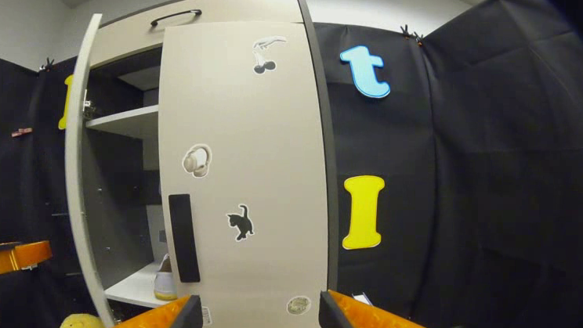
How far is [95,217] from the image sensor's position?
417 millimetres

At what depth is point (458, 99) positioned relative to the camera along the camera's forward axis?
2.861ft

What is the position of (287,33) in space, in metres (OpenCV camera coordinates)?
(0.002, -0.283, 0.419)

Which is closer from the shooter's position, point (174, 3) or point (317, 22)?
point (174, 3)

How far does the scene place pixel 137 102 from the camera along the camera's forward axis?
64.7 centimetres

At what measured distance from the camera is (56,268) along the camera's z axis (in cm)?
65.6

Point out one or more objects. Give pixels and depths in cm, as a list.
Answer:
- black vertical bar handle [183, 238]: 34.4 cm
- tall white shoe cabinet [221, 14]: 42.3 cm
- white bottom shelf [131, 288]: 43.4 cm
- yellow plush toy [81, 325]: 41.4 cm
- yellow sole [163, 282]: 42.4 cm

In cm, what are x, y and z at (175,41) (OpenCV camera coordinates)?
(-20.1, -26.7, 37.9)

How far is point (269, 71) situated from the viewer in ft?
1.327

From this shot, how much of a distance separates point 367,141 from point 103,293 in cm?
104.1

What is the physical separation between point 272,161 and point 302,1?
40.3cm

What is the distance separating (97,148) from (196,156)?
310mm

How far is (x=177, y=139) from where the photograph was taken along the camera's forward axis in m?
0.369

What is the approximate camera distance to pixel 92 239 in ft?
1.282

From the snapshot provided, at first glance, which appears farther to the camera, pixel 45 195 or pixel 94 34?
pixel 45 195

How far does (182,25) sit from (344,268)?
41.71 inches

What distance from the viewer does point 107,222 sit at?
46.1 cm
